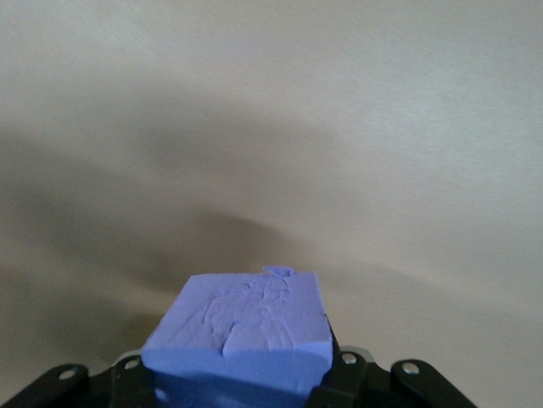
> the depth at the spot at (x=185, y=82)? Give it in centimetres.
about 21.6 cm
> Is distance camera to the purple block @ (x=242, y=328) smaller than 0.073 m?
no
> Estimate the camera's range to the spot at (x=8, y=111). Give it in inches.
about 9.2 in
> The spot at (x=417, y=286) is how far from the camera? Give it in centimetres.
about 23.4 cm
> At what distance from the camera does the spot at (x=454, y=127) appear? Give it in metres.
about 0.205 m
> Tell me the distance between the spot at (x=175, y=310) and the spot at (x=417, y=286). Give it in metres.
about 0.180 m
